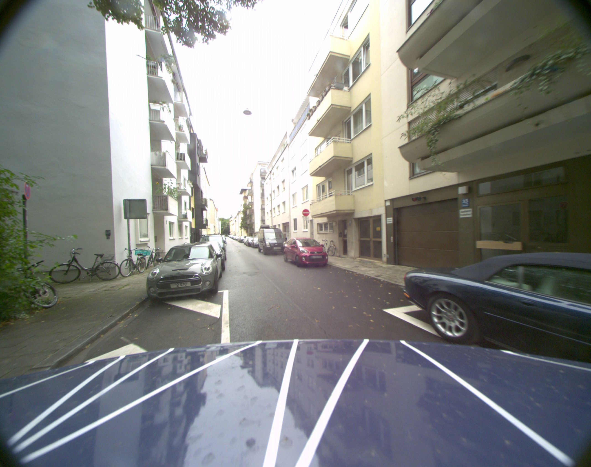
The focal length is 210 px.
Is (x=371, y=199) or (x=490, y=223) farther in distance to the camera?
(x=371, y=199)

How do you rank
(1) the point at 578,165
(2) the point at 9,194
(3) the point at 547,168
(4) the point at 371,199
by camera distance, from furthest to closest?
(4) the point at 371,199, (3) the point at 547,168, (1) the point at 578,165, (2) the point at 9,194

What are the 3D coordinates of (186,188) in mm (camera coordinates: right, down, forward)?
(-9893, -4239, 18658)

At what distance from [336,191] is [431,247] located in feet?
23.1

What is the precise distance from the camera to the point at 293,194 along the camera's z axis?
2355 centimetres

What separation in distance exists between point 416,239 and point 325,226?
9.51 meters

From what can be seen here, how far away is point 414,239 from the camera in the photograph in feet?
26.5

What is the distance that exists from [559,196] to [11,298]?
10.8 metres

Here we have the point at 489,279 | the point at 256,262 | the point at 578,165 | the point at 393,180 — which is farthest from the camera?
the point at 256,262

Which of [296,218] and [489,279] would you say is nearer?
[489,279]

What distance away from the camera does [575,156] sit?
161 inches

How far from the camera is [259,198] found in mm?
50010

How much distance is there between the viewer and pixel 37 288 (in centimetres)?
416

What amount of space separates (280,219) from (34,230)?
2405 centimetres

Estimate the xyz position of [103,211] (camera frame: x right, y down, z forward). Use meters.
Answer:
(-7.19, -0.92, 7.72)

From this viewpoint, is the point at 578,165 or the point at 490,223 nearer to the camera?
the point at 578,165

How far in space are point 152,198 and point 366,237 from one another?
1248cm

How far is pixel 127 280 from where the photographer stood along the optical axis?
8.32 m

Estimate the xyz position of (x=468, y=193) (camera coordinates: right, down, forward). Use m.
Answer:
(4.92, -1.21, 5.93)

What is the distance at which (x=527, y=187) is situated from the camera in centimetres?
561

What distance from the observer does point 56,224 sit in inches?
283

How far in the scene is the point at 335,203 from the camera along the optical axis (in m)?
11.1

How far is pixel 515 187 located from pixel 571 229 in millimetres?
2140
